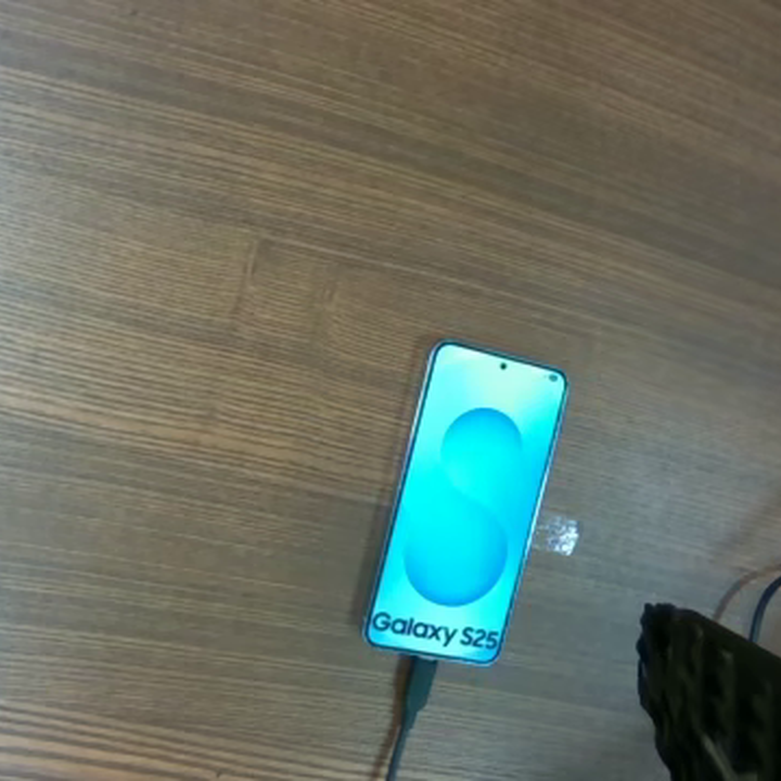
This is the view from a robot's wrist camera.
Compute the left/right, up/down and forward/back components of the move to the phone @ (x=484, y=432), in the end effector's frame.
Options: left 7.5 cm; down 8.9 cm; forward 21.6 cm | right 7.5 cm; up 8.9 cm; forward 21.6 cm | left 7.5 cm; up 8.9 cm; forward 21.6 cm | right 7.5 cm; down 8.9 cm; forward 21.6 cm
right 7.5 cm; down 8.9 cm; forward 21.6 cm
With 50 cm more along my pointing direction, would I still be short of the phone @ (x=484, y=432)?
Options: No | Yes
No
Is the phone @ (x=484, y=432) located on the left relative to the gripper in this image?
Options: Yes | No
No
